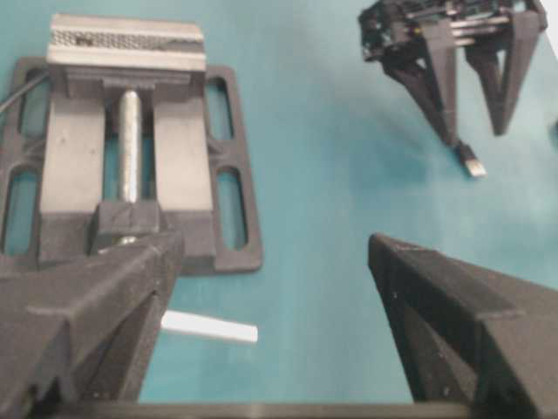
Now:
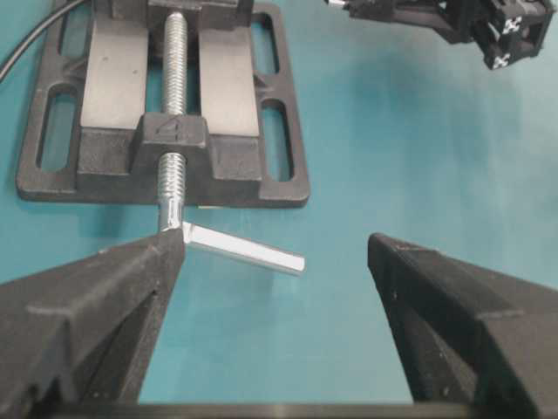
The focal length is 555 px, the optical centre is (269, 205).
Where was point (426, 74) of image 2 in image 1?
[374, 129]
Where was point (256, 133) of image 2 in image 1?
[210, 208]
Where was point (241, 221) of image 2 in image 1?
[199, 292]
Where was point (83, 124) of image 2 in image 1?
[42, 210]
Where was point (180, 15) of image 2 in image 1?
[134, 94]
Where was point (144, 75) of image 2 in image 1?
[101, 154]
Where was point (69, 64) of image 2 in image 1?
[29, 143]
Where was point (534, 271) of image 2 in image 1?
hidden
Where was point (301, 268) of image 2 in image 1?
[255, 338]
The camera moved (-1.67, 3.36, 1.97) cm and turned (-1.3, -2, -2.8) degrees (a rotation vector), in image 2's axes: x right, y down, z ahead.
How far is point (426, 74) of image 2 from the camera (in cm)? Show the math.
Match in image 1: (374, 129)
Lens distortion: small
With the camera's turn undone = (374, 129) rotated by (1.3, 2, 2.8) degrees = (399, 121)
Disparity in y = 121 − 74 = 47 px
Pixels from centre = 121 − 205 = -84 px
Depth = (focal length × move down − pixels from centre × move ahead) ÷ disparity = (555 × 3.36 − (-84) × 1.97) ÷ 47 = (1864.8 − (-165.48)) ÷ 47 = 2030.28 ÷ 47 = 43.2 cm
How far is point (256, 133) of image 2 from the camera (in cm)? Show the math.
Match in image 1: (210, 208)
Lens distortion: small
With the camera's turn undone = (210, 208) rotated by (1.3, 2, 2.8) degrees = (230, 193)
Disparity in y = 193 − 133 = 60 px
Pixels from centre = 193 − 205 = -12 px
Depth = (focal length × move down − pixels from centre × move ahead) ÷ disparity = (555 × 3.36 − (-12) × 1.97) ÷ 60 = (1864.8 − (-23.64)) ÷ 60 = 1888.44 ÷ 60 = 31.5 cm
